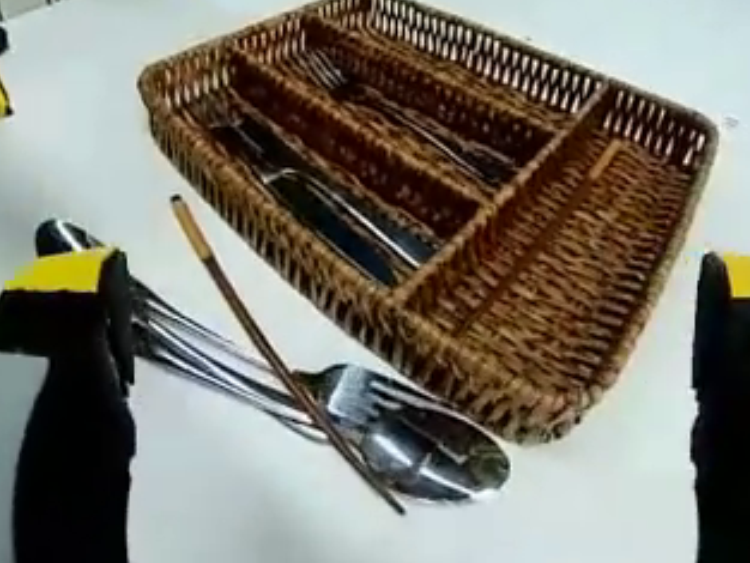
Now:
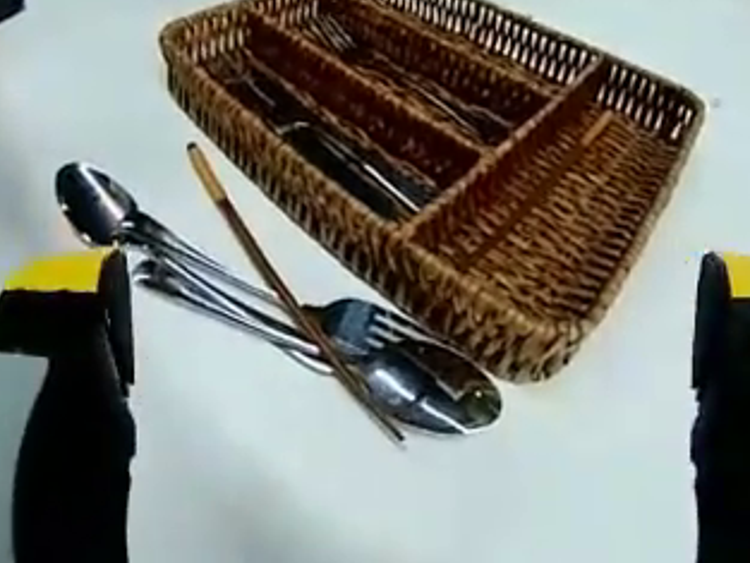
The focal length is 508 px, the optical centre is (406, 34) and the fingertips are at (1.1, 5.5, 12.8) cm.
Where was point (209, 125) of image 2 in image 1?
[193, 175]
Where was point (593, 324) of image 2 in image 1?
[604, 389]
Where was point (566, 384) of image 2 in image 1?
[578, 443]
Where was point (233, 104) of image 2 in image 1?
[213, 156]
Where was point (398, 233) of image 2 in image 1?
[391, 299]
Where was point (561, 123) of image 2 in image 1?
[566, 158]
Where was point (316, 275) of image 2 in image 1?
[307, 339]
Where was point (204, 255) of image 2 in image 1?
[190, 318]
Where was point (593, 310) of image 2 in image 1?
[604, 372]
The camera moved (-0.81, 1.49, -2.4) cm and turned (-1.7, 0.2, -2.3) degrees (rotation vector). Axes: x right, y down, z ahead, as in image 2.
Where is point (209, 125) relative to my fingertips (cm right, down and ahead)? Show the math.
Match in image 1: (193, 175)
Lens distortion: too large to triangulate
Depth ≈ 33.1 cm
Right of the camera ≈ -13.7 cm
Down from the camera ≈ 6.4 cm
From the fingertips = (right, down, depth) − fingertips = (-13.7, 6.4, 33.1) − (1.1, 5.5, 12.8) = (-14.8, 0.9, 20.3) cm
Between the fingers? no
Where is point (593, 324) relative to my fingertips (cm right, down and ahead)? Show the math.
Match in image 1: (604, 389)
Lens distortion: too large to triangulate
Depth ≈ 18.1 cm
Right of the camera ≈ 8.0 cm
Down from the camera ≈ 12.4 cm
From the fingertips = (right, down, depth) − fingertips = (8.0, 12.4, 18.1) − (1.1, 5.5, 12.8) = (6.9, 6.9, 5.3) cm
Between the fingers? no
